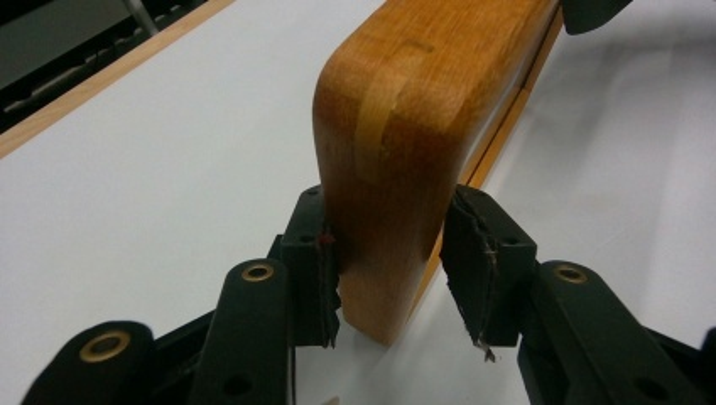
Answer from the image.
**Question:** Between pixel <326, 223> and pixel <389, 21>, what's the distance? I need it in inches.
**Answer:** 1.7

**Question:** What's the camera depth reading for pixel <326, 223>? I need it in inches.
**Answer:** 3.3

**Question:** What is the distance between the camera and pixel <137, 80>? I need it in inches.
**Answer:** 12.8

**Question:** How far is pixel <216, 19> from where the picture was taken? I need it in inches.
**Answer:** 15.3

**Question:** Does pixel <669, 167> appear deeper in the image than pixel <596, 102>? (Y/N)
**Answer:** N

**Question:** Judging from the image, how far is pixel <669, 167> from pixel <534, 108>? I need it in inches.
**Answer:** 2.9

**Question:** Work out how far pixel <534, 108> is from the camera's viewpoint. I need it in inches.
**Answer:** 8.7

